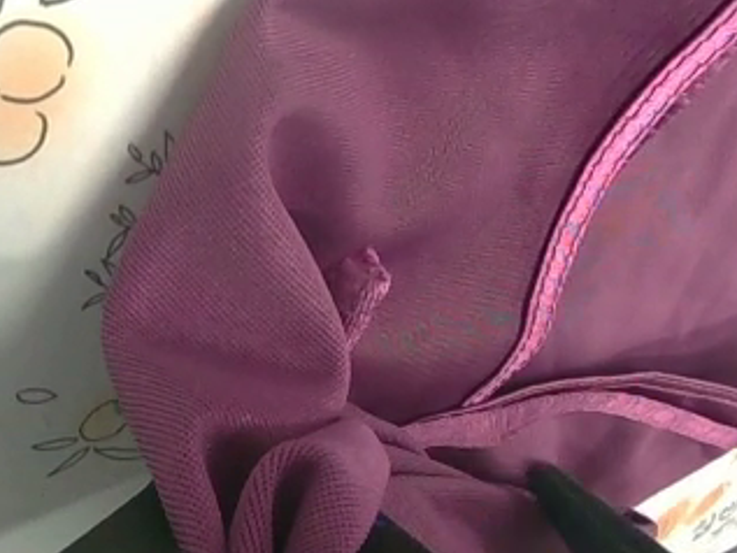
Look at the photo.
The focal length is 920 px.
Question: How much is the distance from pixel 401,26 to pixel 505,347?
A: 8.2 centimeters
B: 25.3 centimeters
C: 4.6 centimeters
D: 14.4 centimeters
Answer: A

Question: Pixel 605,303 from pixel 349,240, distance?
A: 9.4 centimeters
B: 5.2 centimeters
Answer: A

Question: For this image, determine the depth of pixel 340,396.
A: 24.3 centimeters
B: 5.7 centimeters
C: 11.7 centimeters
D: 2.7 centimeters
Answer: C

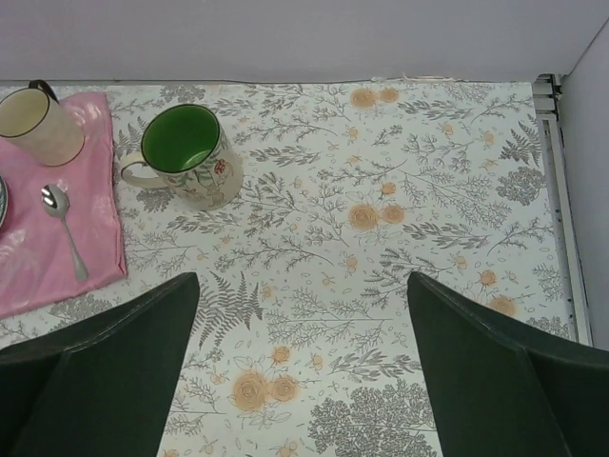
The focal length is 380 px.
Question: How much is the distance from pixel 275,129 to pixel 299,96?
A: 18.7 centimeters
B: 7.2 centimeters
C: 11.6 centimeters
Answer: B

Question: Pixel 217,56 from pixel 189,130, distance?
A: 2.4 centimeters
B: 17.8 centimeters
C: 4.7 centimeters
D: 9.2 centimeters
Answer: B

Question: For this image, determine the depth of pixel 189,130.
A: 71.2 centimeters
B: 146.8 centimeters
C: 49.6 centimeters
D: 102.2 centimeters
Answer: C

